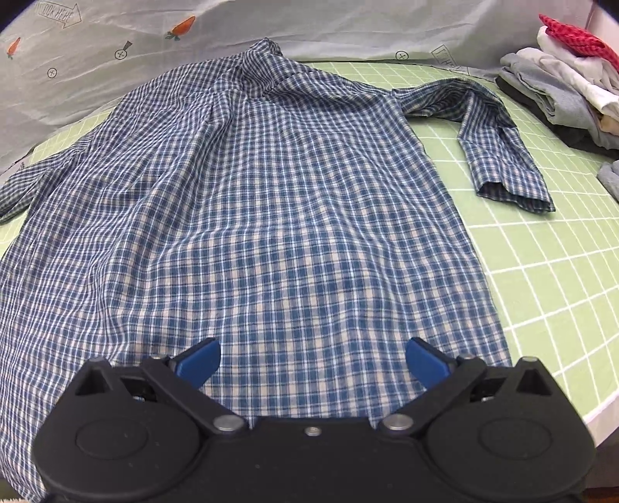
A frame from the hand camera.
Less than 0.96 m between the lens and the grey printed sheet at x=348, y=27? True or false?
True.
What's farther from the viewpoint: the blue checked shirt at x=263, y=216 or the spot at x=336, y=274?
blue checked shirt at x=263, y=216
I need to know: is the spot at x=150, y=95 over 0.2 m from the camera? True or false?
True.
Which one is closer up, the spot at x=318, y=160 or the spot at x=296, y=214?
spot at x=296, y=214
